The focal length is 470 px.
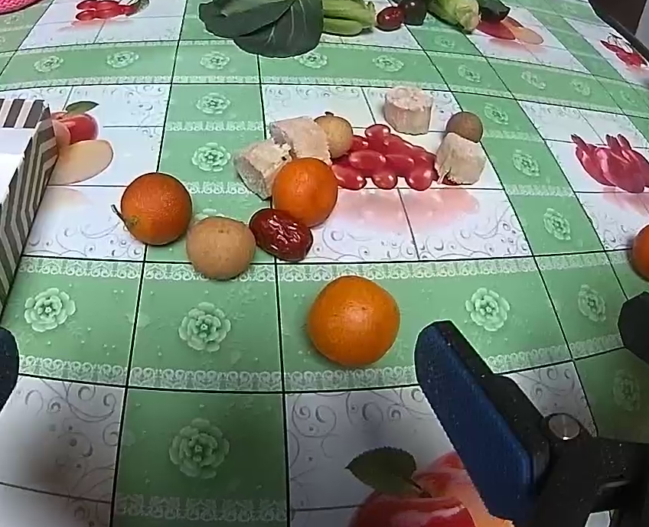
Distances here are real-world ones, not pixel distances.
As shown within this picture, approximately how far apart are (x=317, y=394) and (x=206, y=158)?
0.452ft

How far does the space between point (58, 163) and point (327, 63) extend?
0.638 ft

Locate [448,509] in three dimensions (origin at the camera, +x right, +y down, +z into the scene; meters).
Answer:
(0.049, 0.090, 0.152)

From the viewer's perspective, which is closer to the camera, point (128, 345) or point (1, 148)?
point (128, 345)

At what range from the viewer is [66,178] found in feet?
0.708

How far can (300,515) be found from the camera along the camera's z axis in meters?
0.145

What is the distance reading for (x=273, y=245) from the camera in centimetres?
19.9

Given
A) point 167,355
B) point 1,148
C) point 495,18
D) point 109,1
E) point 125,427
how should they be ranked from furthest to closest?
point 495,18, point 109,1, point 1,148, point 167,355, point 125,427

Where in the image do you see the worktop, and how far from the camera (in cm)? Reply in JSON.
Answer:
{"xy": [209, 339], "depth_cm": 18.0}

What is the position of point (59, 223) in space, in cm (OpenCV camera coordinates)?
(-12.6, -1.6, 19.9)

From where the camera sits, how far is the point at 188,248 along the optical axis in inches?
7.29

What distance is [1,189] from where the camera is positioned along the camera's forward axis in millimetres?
198

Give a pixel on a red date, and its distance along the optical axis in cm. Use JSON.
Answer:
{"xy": [280, 232], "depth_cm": 19.7}

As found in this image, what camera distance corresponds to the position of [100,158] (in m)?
0.228

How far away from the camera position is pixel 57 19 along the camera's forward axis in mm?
319

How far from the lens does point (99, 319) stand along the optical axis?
0.577 ft

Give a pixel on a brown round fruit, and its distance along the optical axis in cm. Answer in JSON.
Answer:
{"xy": [221, 248], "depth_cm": 18.2}

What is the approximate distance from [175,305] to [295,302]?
4.9 cm

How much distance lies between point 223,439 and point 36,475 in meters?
0.069

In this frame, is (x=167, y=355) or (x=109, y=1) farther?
(x=109, y=1)

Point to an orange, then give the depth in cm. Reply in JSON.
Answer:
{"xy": [352, 320], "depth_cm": 16.5}
